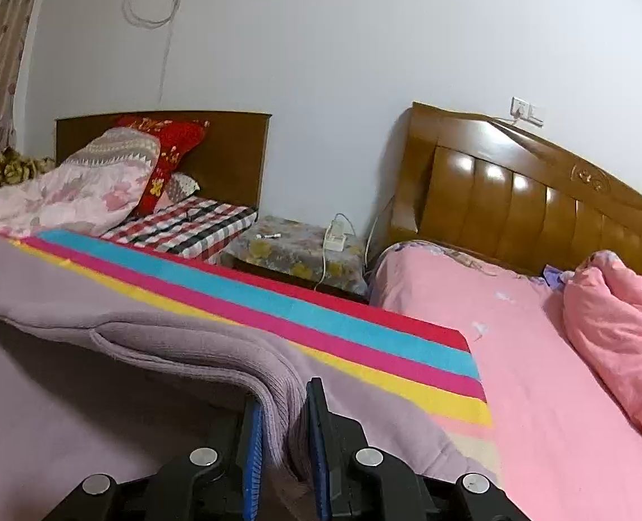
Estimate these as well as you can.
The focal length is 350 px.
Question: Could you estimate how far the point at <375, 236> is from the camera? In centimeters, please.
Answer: The point at <375, 236> sits about 158.0 cm away.

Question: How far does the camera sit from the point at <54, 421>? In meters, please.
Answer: 0.195 m, roughly.

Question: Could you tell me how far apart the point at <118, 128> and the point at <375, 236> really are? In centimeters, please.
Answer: About 134.1 cm, straight-line.

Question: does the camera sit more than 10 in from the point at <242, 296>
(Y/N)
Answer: Y

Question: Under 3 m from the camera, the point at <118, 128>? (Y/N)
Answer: Y

